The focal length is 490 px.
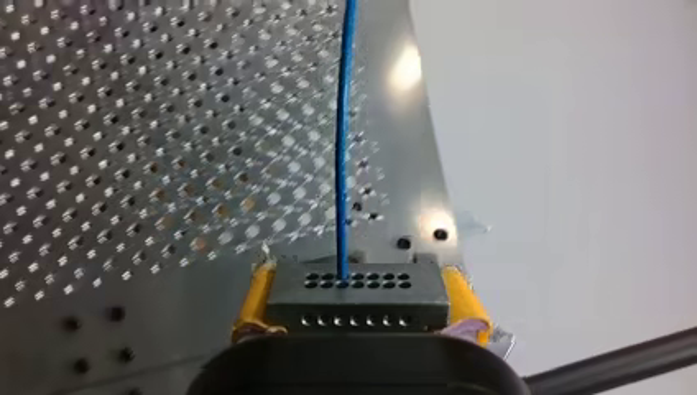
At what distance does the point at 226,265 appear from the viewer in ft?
1.19

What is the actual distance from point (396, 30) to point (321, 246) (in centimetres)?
17.6

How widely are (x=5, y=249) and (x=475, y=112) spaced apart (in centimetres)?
36.5

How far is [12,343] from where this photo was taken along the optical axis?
34.2cm

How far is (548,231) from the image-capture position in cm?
42.1

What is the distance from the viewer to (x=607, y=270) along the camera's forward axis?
43.0 centimetres

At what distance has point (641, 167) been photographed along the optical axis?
1.421 feet

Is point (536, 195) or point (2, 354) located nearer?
point (2, 354)

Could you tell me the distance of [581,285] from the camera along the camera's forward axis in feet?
1.40

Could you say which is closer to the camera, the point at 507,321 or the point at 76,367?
the point at 76,367

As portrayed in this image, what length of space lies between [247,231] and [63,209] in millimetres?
128

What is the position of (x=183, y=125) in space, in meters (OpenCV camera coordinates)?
(-0.122, -0.062, 0.362)

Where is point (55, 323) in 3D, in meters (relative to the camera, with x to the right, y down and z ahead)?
(-0.206, 0.078, 0.346)

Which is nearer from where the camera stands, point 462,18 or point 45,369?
point 45,369

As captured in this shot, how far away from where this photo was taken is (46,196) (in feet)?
1.14

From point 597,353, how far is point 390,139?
265 millimetres

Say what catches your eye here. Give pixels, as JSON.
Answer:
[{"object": "connector", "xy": [357, 298]}]

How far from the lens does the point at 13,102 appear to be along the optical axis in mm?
348
